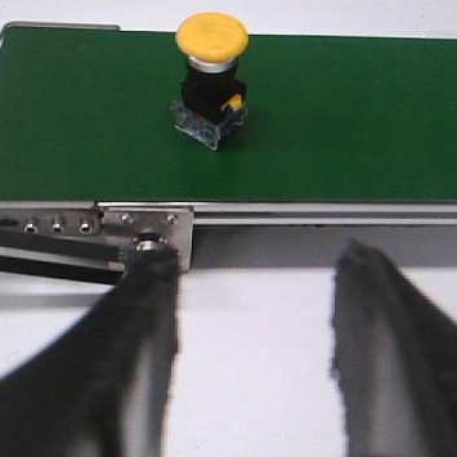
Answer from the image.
The yellow button near column 211, row 36 has a width of 3.9 cm.
The z-distance from the camera to the yellow button near column 211, row 36 is 34.7 cm.
